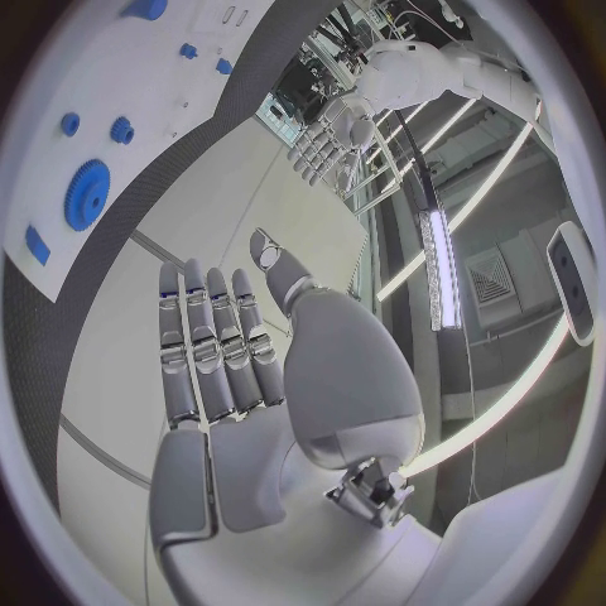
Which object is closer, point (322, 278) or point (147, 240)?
point (147, 240)

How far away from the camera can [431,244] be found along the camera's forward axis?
0.519 m

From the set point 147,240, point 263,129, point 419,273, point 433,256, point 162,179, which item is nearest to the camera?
point 162,179

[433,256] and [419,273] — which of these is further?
[419,273]

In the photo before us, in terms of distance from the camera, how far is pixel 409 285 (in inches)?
87.34

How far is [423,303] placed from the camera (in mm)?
2004

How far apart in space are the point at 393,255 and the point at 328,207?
1.814m

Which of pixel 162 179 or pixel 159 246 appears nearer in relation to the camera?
pixel 162 179

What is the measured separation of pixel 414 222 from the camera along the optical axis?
2253mm

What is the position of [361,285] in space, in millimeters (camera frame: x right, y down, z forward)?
(994, -215, 2542)

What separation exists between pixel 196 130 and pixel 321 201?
3.529 feet

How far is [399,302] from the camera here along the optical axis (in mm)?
2243

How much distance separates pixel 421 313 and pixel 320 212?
185.6cm

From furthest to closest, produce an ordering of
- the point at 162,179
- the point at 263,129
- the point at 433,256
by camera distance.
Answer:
the point at 263,129 → the point at 433,256 → the point at 162,179

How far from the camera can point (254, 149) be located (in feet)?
3.325

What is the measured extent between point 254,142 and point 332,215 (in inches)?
29.19

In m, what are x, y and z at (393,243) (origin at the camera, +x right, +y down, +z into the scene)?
(1.597, -0.807, 2.528)

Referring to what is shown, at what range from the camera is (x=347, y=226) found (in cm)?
130.7

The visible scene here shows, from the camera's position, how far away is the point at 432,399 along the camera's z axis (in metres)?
1.580

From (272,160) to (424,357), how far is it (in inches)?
95.02

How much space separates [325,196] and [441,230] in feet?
2.994

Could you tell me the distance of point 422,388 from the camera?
171.0cm

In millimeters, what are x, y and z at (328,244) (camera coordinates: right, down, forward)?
(229, -348, 1217)
